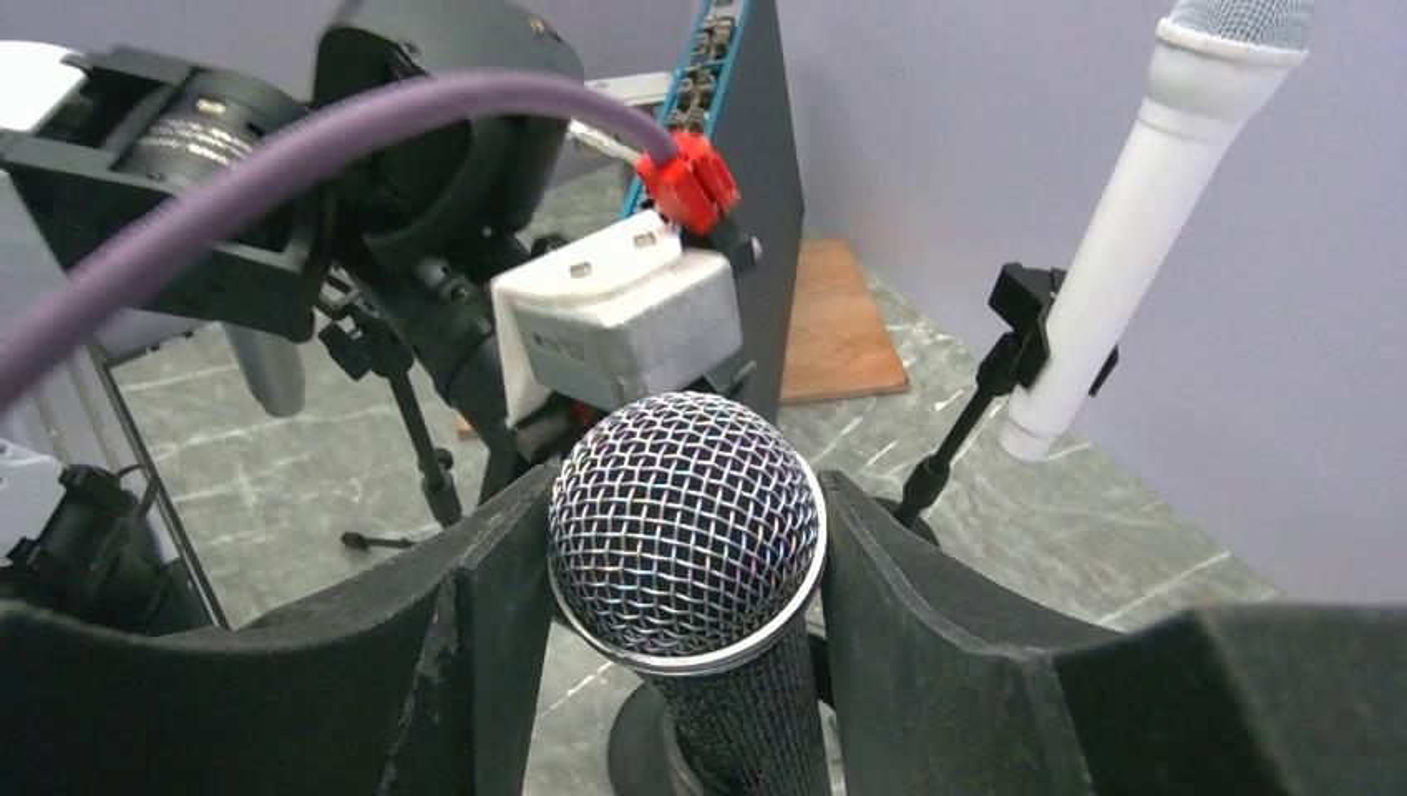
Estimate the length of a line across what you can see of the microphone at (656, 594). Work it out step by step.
Actual size ~ 4.5 cm
Opposite edges: (556, 596), (815, 593)
Size in the image = sqrt((815 - 556)**2 + (596 - 593)**2) = 259 px
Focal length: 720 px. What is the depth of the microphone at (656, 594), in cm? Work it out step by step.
Depth = focal length * actual size / size in the image = 720 * 4.5 / 259 = 12.5 cm
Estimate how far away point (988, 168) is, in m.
0.673
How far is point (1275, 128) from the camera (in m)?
0.493
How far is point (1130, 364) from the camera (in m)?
0.654
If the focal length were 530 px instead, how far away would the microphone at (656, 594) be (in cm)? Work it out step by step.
Depth = focal length * actual size / size in the image = 530 * 4.5 / 259 = 9.2 cm
